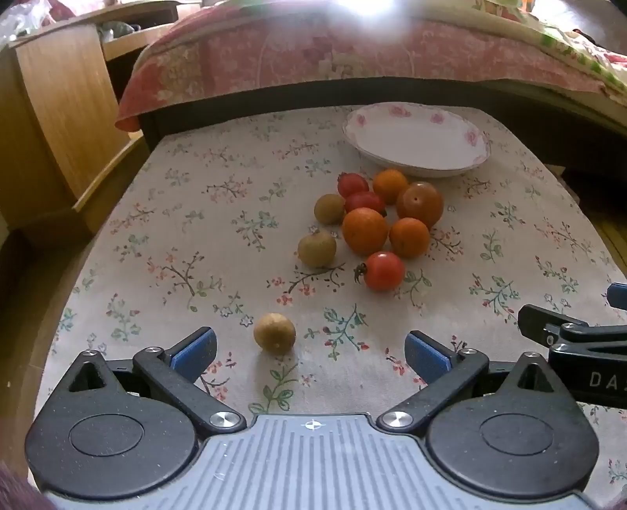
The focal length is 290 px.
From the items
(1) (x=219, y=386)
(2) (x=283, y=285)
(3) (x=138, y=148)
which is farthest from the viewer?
(3) (x=138, y=148)

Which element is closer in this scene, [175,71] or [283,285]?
[283,285]

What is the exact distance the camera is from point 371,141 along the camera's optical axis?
0.34m

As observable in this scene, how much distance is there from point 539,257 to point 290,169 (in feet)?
0.93

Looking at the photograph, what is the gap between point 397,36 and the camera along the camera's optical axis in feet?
1.13

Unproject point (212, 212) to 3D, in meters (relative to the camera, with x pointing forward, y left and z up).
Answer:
(0.283, 0.101, 0.054)

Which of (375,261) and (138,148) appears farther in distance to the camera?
(138,148)

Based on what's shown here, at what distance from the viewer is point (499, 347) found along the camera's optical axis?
172mm

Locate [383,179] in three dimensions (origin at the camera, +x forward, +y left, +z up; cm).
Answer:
(26.0, -6.6, 8.1)

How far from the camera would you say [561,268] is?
20.5 cm

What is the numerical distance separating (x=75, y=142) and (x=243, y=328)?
78.8 centimetres

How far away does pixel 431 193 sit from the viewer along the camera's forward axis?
224 millimetres

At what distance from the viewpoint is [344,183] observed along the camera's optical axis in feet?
0.87

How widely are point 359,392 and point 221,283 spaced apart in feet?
0.44

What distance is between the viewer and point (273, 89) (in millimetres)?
401

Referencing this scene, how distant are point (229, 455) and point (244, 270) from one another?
7.55 inches

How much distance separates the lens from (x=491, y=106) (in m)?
0.41
